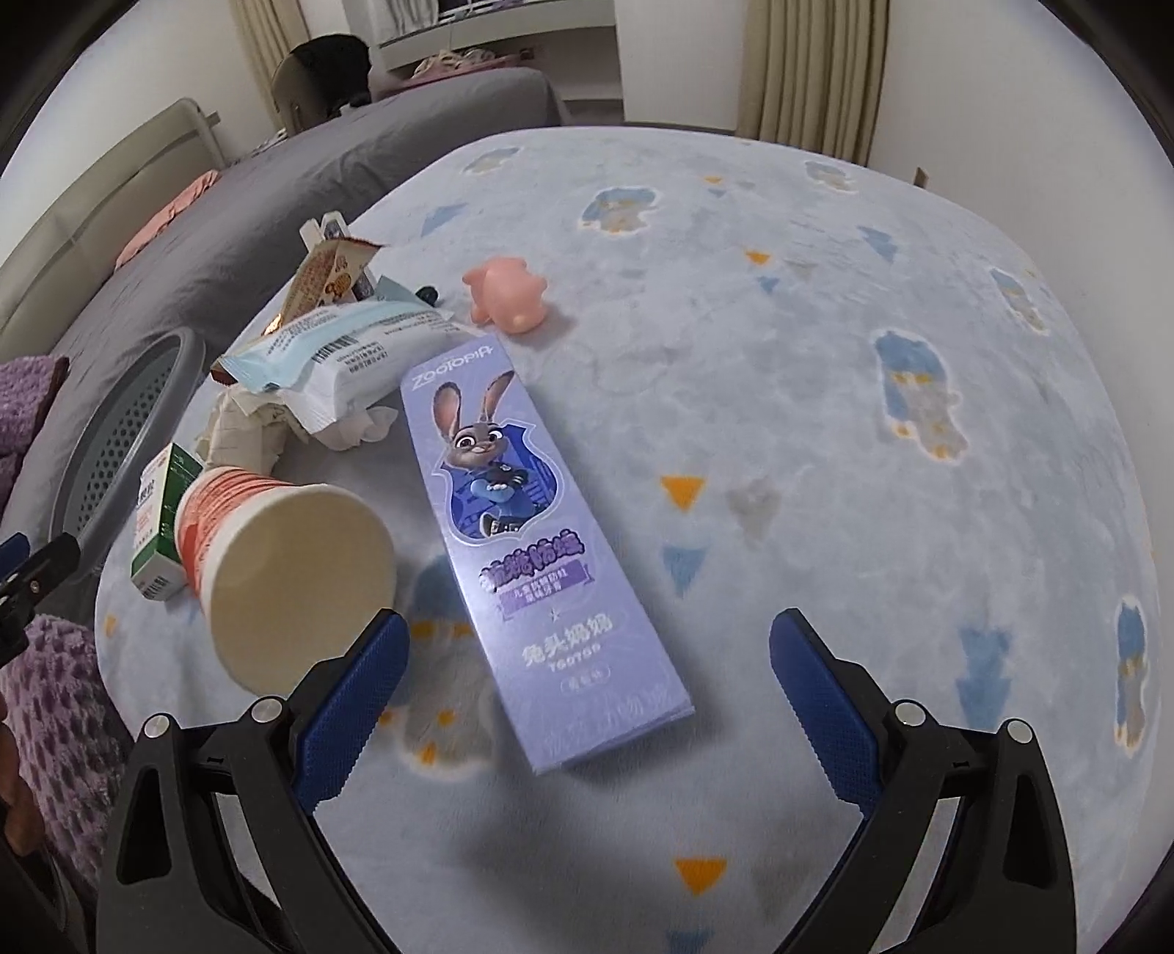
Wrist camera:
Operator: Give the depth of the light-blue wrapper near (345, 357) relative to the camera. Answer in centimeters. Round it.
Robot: 14
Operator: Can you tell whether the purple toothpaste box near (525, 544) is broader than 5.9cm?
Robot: No
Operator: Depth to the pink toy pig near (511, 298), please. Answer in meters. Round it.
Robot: 0.19
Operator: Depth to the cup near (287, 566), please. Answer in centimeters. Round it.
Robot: 11
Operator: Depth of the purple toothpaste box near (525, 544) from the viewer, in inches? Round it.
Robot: 5
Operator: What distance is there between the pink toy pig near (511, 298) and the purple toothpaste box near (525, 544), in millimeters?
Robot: 128
